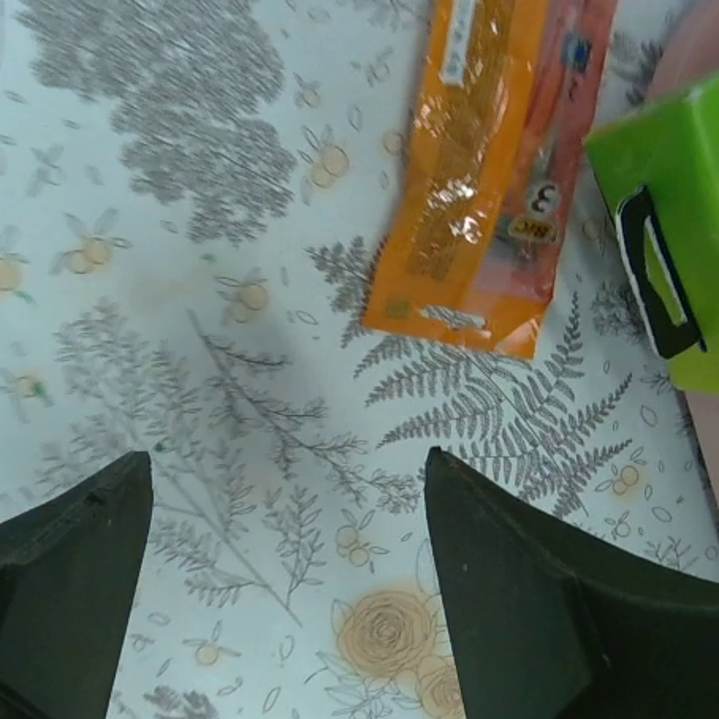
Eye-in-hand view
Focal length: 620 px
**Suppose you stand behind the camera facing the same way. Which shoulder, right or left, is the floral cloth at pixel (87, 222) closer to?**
left

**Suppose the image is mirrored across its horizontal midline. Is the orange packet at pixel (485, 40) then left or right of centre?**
right

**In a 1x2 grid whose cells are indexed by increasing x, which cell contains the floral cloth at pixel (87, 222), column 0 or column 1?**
column 0

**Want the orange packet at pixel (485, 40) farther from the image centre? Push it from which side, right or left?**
left

